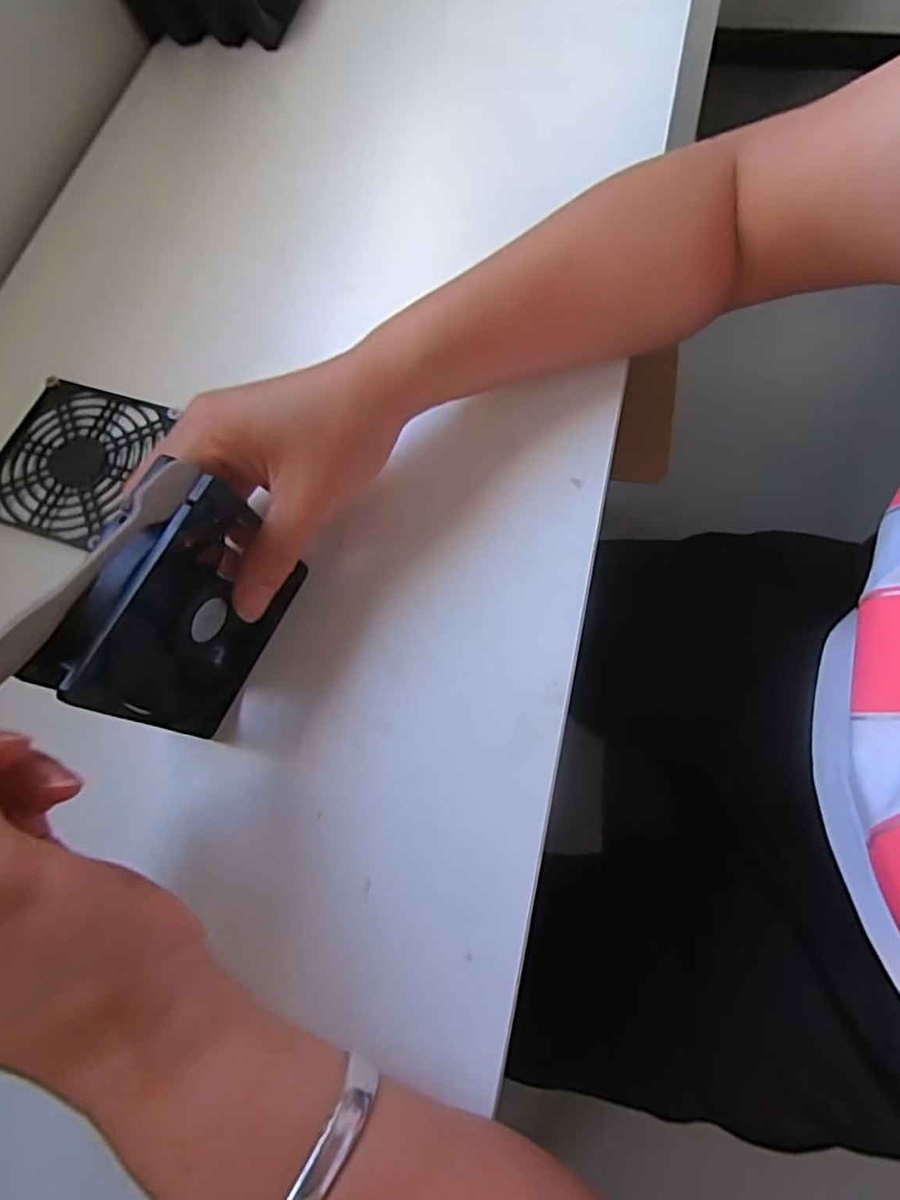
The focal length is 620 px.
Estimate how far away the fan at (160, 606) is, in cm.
25.0
